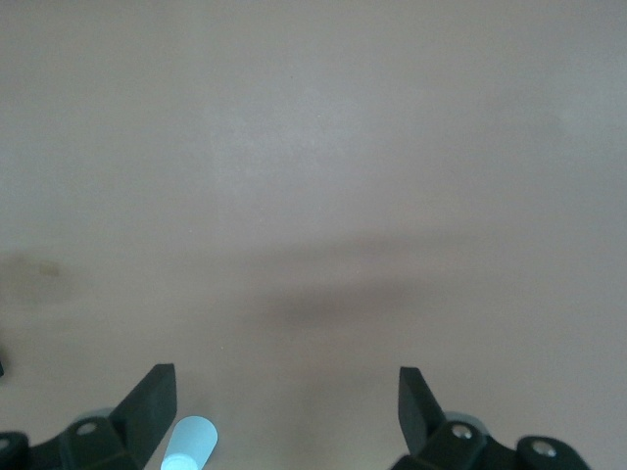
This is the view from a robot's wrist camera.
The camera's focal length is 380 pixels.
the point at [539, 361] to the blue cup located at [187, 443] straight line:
58.8 centimeters
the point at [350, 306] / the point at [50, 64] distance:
58.6 centimeters
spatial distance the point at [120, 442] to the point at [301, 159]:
50.8 centimeters
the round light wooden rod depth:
Can't see any round light wooden rod
